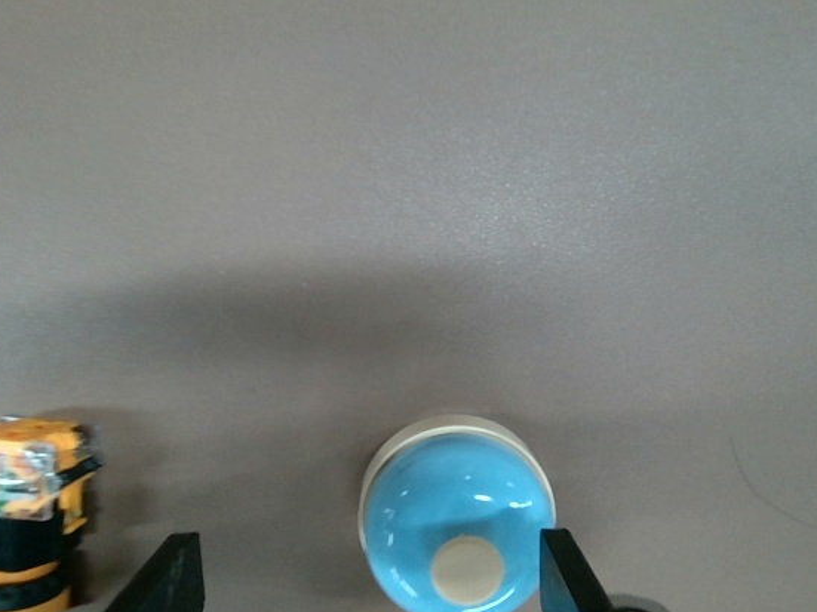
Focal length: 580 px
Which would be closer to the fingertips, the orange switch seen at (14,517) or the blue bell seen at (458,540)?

The blue bell.

